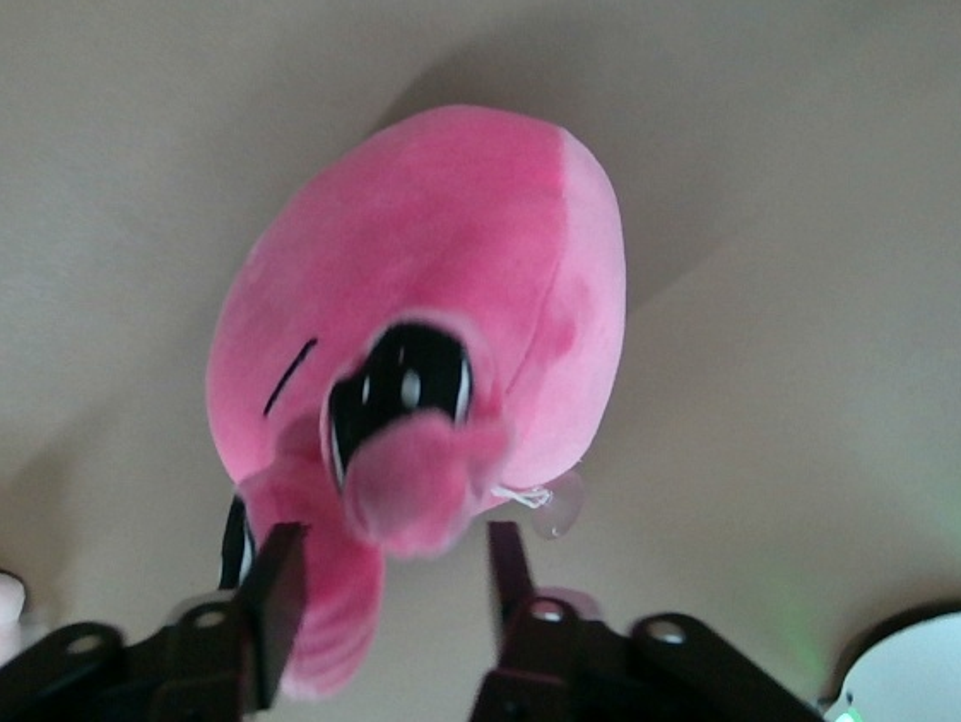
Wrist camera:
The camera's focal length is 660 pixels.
Operator: sideways + vertical offset from gripper axis to the toy
Tell me briefly.
Robot: The move is 1.0 cm right and 4.9 cm up.
